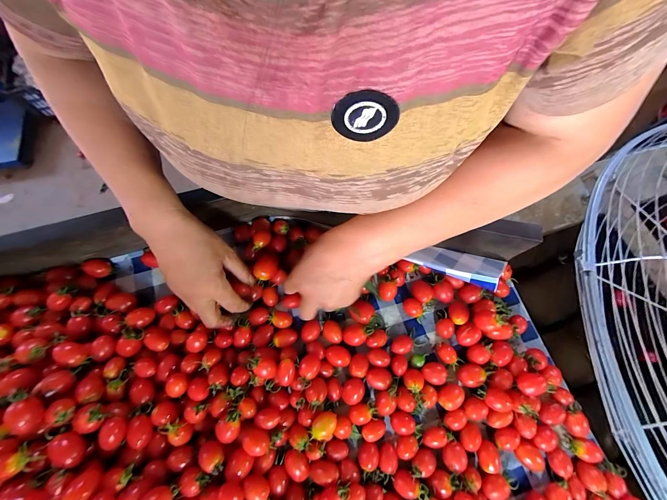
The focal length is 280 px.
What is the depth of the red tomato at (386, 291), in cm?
38.8
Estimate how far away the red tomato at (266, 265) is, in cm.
37.5
